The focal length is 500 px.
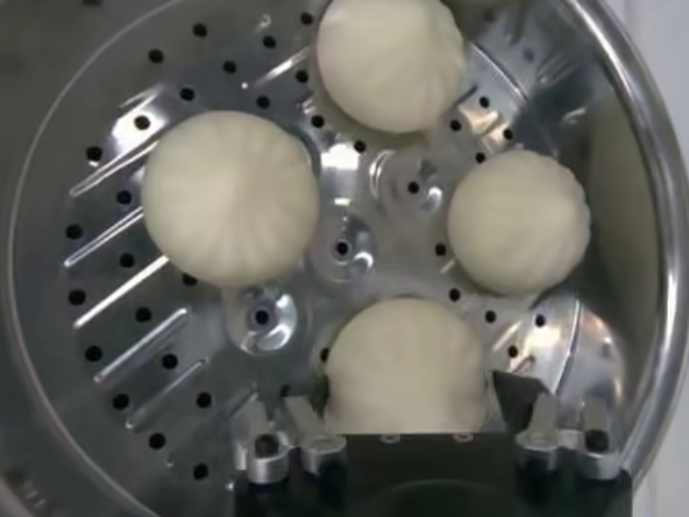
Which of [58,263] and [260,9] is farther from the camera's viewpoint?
[260,9]

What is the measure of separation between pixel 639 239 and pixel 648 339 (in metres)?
0.048

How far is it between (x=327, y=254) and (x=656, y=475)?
0.375 m

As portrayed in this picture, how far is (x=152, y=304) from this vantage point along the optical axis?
0.230 metres

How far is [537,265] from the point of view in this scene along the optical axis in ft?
0.752

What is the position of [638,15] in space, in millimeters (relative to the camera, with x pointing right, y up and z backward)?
(308, 255, -502)

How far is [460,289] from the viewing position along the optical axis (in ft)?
0.858

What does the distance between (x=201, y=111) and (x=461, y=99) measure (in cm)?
13.7

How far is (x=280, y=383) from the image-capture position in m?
0.238

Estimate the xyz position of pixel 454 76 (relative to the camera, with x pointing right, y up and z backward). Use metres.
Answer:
(0.053, 0.087, -0.239)

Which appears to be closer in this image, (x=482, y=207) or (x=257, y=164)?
(x=257, y=164)

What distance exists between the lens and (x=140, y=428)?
8.68 inches

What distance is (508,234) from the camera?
229 millimetres

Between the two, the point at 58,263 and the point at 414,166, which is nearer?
the point at 58,263

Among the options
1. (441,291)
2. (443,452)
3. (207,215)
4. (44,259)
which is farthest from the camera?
(441,291)

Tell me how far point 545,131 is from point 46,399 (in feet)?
0.880

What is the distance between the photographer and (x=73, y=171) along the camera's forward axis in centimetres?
23.0

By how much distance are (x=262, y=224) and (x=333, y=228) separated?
0.183 feet

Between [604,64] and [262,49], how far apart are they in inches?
6.64

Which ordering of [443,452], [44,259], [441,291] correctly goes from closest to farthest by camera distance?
1. [443,452]
2. [44,259]
3. [441,291]

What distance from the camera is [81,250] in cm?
22.7

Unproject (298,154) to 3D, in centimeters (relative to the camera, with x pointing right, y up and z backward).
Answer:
(-1.9, 4.5, -22.1)

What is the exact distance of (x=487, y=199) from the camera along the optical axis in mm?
233
